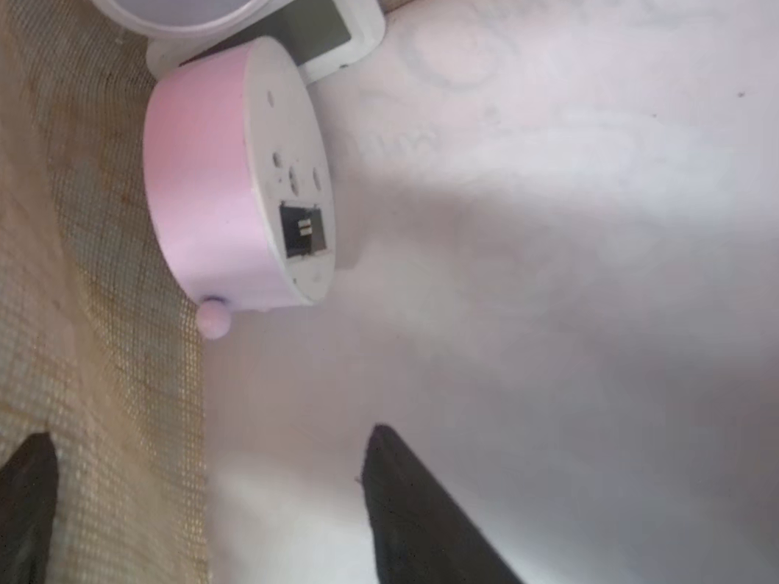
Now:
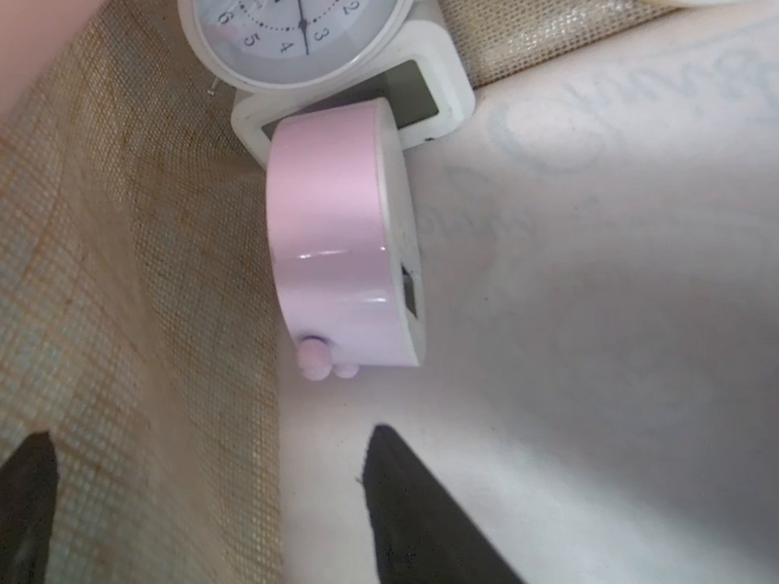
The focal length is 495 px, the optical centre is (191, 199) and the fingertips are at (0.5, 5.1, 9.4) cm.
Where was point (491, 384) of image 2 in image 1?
[396, 296]
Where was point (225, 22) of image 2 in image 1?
out of view
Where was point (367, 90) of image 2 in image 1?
[274, 22]
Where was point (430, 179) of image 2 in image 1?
[346, 105]
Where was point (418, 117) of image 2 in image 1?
[330, 45]
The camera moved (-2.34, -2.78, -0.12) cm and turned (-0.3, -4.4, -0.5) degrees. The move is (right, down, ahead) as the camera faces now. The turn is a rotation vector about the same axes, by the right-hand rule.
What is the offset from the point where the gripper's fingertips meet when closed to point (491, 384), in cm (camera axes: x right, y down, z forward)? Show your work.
Same point in image 1: (396, 296)
Lens distortion: small
Without the rotation = (396, 296) rotated by (0.3, 4.4, 0.5) degrees = (441, 299)
Disparity in y = 299 - 384 = -85 px
Pixels from centre = 299 - 199 = 100 px
Depth = (focal length * move down - pixels from centre * move ahead) / disparity = (495 * (-2.78) - 100 * (-0.12)) / (-85) = (-1376.1 - (-12)) / (-85) = -1364.1 / (-85) = 16.0 cm
Right of the camera ≈ 9.7 cm
Down from the camera ≈ 5.6 cm
From the fingertips = (right, down, depth) - fingertips = (9.7, 5.6, 16.0) - (0.5, 5.1, 9.4) = (9.2, 0.5, 6.6) cm
Between the fingers? no
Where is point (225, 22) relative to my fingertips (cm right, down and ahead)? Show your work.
Same point in image 1: out of view, so can't triangulate
Estimated depth ≈ 16.4 cm
Right of the camera ≈ 1.1 cm
Down from the camera ≈ -5.5 cm
From the fingertips = (right, down, depth) - fingertips = (1.1, -5.5, 16.4) - (0.5, 5.1, 9.4) = (0.6, -10.6, 7.0) cm
Between the fingers? no
